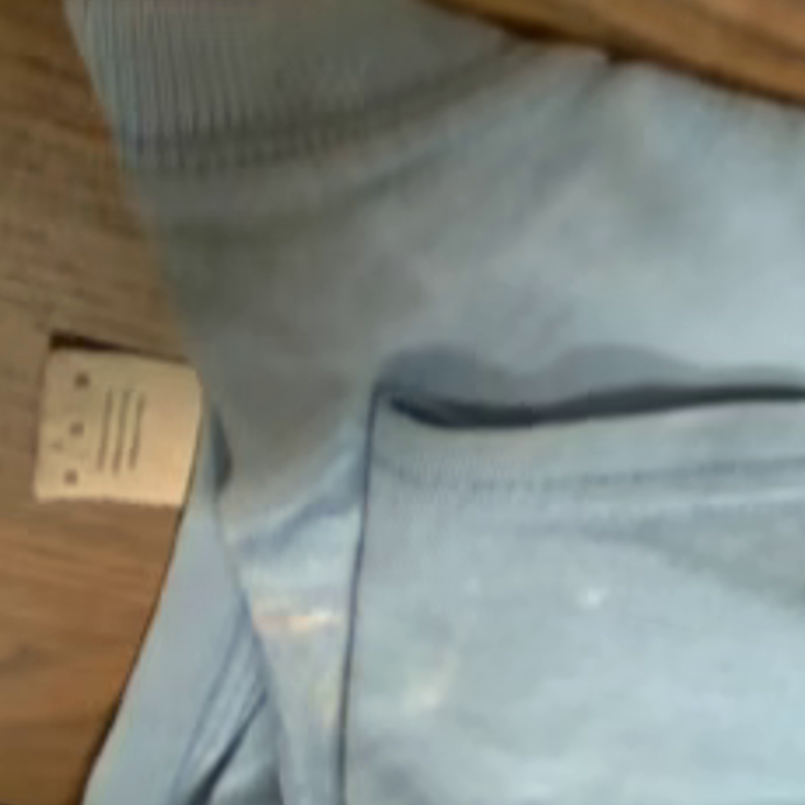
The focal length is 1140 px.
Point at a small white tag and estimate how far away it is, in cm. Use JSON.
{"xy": [120, 411], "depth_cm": 16.5}
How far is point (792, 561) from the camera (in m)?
0.183
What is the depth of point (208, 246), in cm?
14.9
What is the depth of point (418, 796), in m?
0.213
